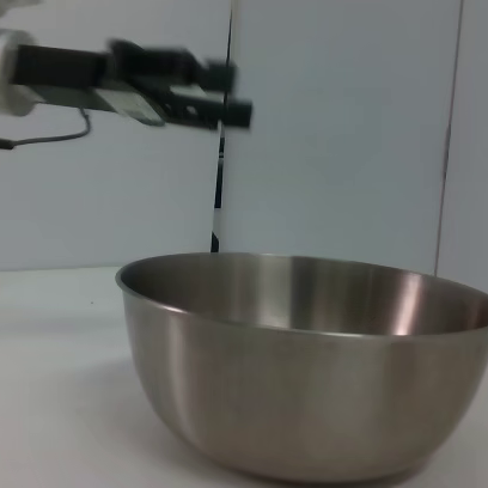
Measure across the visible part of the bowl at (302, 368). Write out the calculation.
True span ≈ 17.5 cm
Edges: (134, 359), (480, 380)
Span in the image = √((480 − 134)² + (380 − 359)²) = 347 px
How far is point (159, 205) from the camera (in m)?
0.947
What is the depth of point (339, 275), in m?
0.508
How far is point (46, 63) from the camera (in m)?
0.469
